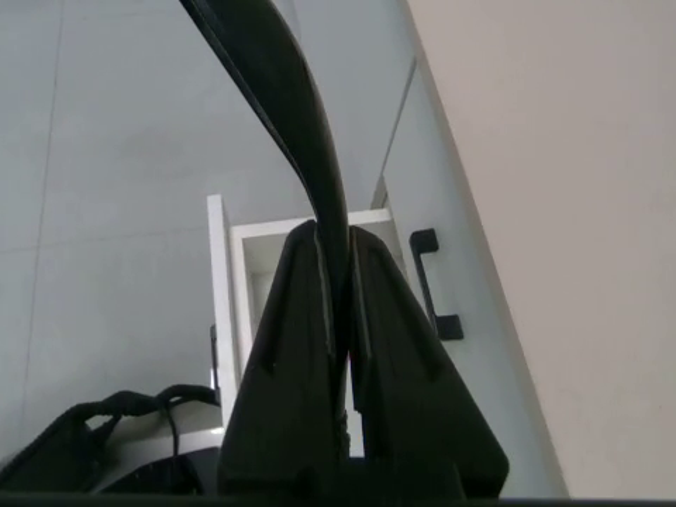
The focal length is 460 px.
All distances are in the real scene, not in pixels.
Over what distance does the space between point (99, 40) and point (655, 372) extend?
4.976ft

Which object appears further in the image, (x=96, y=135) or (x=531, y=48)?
(x=96, y=135)

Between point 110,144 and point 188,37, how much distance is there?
0.402 metres

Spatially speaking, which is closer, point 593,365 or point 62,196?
point 593,365

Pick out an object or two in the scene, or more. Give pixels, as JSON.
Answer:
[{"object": "slim black spoon handle", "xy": [279, 97]}]

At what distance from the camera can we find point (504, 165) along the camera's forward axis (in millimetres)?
311

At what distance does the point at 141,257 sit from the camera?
1.040 m

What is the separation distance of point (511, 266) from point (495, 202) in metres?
0.044

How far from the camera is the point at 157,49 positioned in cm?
127.0

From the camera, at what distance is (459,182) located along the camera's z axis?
31.2 cm

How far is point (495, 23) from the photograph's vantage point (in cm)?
36.4

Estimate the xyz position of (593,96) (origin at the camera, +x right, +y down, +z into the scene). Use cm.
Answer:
(18.3, -11.3, 34.4)

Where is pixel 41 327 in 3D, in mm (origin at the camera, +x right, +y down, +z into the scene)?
(-673, 168, 981)

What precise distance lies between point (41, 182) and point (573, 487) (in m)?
1.277

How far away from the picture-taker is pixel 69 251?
3.429 ft

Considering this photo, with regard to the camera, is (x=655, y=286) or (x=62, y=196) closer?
(x=655, y=286)

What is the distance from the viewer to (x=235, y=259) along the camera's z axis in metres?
0.564

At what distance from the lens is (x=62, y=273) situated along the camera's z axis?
1025 mm
